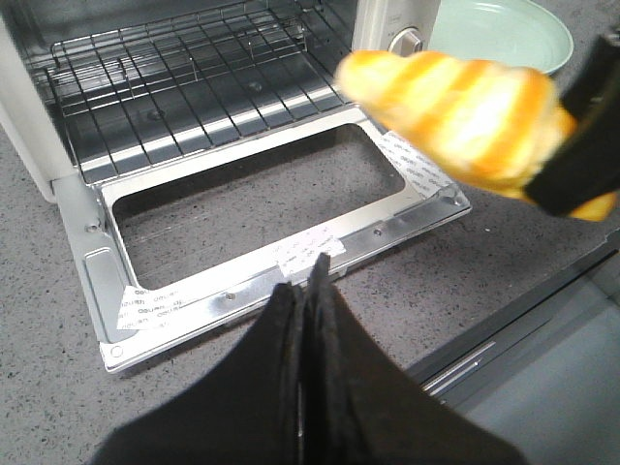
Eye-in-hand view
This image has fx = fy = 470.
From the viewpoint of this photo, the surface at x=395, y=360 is 33.1 cm away.
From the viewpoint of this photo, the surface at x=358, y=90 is 26.2 cm away.
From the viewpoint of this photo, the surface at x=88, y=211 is 34.9 cm away.
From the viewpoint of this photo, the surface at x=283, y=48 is 48.7 cm away.
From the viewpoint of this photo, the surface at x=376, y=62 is 25.7 cm away.
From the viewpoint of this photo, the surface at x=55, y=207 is 39.9 cm away.
